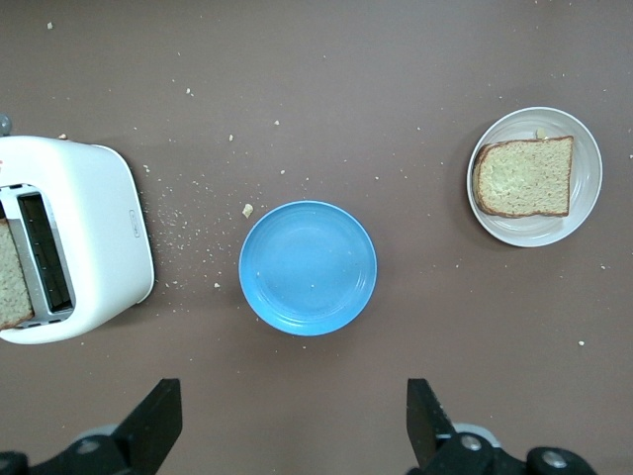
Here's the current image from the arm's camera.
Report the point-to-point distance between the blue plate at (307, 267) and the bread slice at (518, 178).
roughly 33 cm
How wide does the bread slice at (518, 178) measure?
I'd estimate 14 cm.
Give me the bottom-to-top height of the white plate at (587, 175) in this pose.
It stands 2 cm high.
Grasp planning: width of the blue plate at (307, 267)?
19 cm, roughly.
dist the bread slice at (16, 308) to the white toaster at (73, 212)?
The distance is about 11 cm.
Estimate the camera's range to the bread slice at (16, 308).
About 39 cm from the camera.
